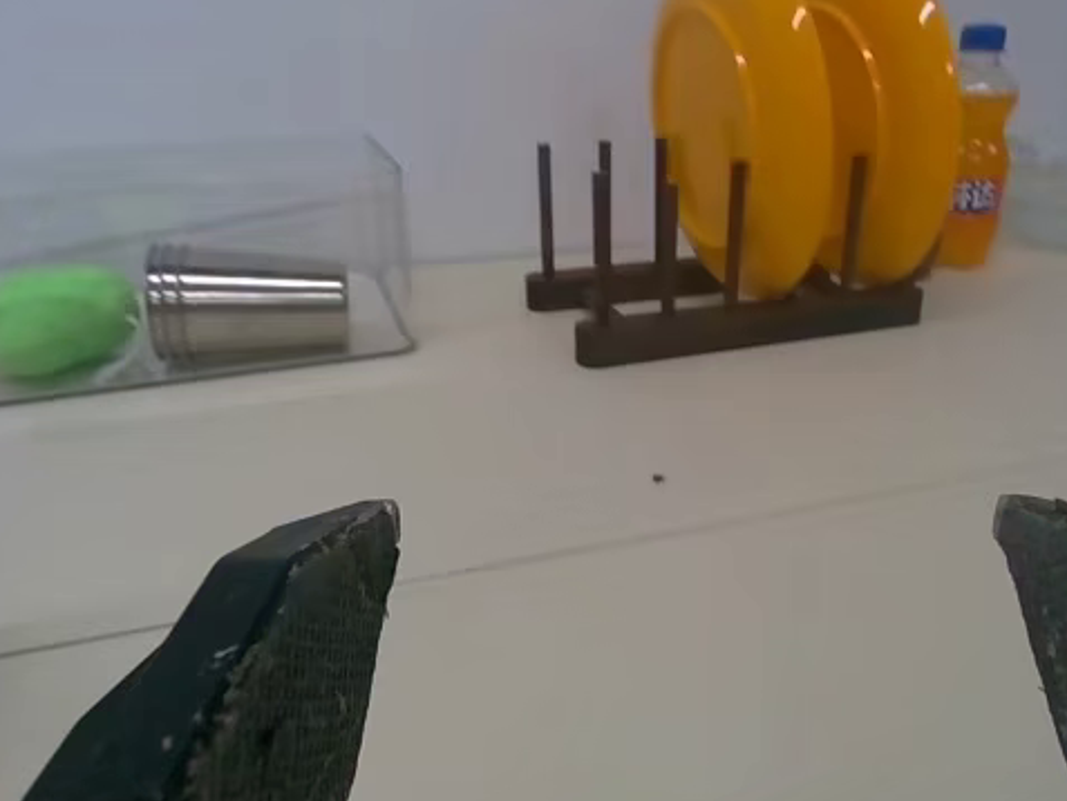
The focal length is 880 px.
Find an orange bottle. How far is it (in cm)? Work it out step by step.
Location: (987, 86)
Opposite edges: (969, 266), (993, 26)
Size in pixels = √((993 − 969)² + (266 − 26)²) = 241 px
Physical size ≈ 15.3 cm
Depth = focal length × physical size ÷ size in pixels = 880 × 15.3 ÷ 241 = 55.9 cm
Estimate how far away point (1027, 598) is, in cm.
9.6
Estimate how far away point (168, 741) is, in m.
0.06
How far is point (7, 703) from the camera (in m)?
0.23
